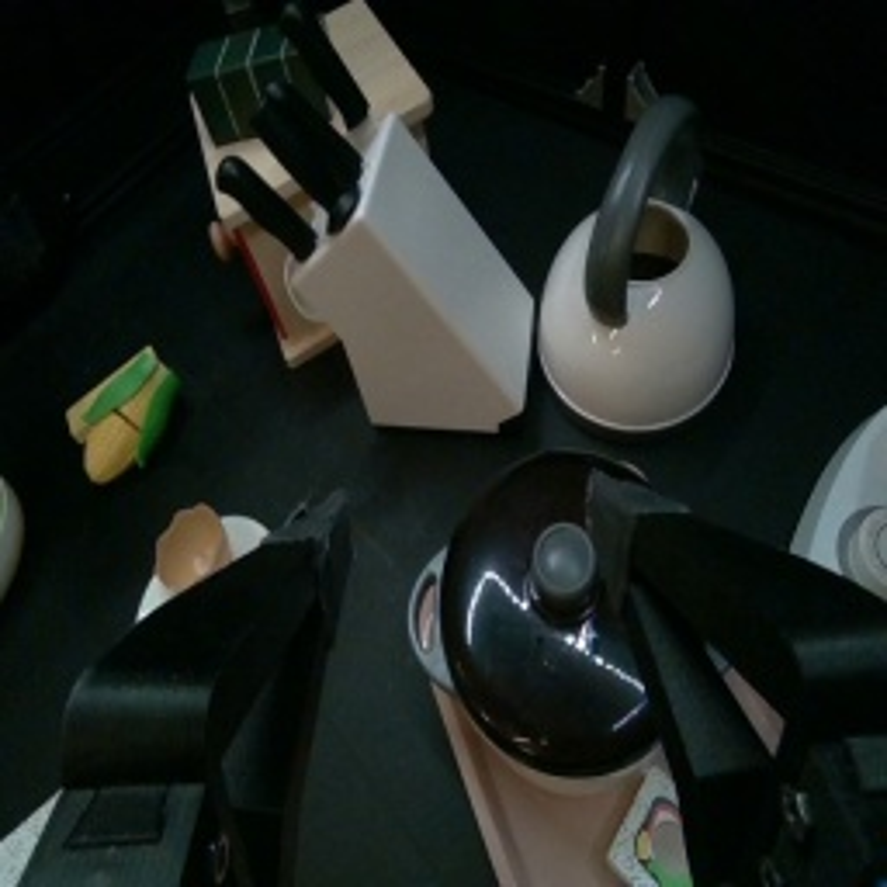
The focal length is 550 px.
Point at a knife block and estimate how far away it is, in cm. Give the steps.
Location: (431, 323)
Edge pixels: (343, 346), (488, 239)
Size in pixels = √((488 - 343)² + (346 - 239)²) = 180 px
True size ≈ 10.7 cm
Depth = focal length · true size / size in pixels = 550 · 10.7 / 180 = 32.7 cm
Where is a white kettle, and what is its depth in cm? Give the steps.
Location: (635, 320)
Edge pixels: (552, 265), (725, 265)
Size in pixels = 725 - 552 = 173 px
True size ≈ 9.8 cm
Depth = focal length · true size / size in pixels = 550 · 9.8 / 173 = 31.2 cm
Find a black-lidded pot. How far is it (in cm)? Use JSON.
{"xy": [511, 618], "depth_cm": 22.8}
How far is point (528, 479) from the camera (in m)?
0.258
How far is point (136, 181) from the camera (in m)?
0.599
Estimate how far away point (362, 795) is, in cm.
27.3
